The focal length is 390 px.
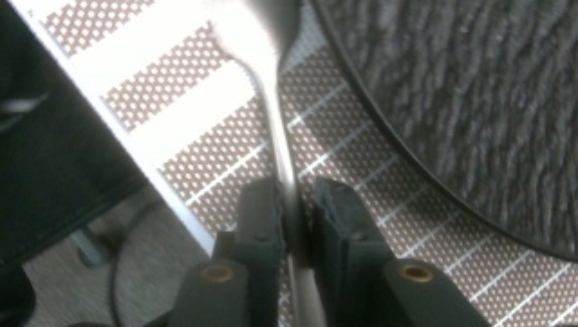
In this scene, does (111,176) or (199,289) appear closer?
(199,289)

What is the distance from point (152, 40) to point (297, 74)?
3.9 cm

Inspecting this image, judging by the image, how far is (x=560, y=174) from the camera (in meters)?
0.109

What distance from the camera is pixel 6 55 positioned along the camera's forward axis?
0.208m

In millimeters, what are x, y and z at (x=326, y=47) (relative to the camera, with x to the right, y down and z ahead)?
(10, -32, 110)

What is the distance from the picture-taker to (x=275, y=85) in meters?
0.093

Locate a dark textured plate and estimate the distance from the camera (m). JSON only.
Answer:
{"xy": [490, 82], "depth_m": 0.105}

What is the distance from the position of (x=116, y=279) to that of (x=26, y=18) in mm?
657

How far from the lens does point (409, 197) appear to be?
0.119m

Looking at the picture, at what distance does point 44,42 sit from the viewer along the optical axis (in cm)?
9.5

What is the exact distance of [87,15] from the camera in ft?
0.316

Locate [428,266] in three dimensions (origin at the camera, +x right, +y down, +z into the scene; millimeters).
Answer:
(24, 18, 68)

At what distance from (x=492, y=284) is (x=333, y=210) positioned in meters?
0.077

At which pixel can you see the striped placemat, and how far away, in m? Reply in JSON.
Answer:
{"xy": [149, 82], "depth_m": 0.101}

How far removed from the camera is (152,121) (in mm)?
102

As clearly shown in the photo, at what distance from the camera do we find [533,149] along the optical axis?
10.8 cm

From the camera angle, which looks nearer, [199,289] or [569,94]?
[199,289]

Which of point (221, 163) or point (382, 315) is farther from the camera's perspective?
point (221, 163)

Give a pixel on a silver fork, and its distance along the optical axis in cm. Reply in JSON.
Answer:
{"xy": [257, 20], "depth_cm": 8.5}

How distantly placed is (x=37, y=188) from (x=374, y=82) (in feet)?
0.805
